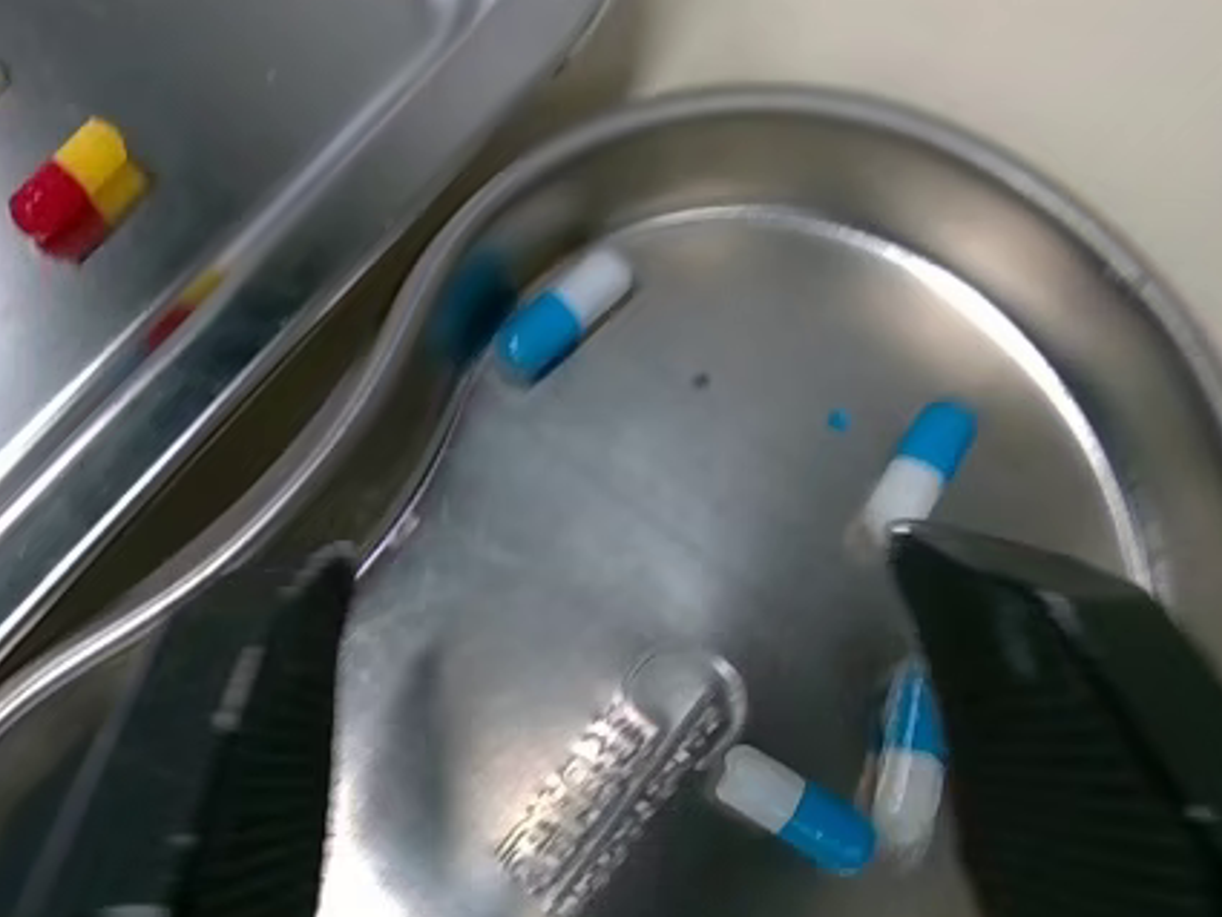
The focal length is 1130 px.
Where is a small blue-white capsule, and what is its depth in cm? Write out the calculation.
Pixel: (547, 329)
Edges: (507, 369), (619, 257)
Span in the image = √((619 − 507)² + (369 − 257)²) = 158 px
True span ≈ 2.1 cm
Distance = focal length × true span / span in the image = 1130 × 2.1 / 158 = 15.0 cm
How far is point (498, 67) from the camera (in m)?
0.141
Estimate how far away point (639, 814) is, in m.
0.132
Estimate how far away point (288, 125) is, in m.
0.165
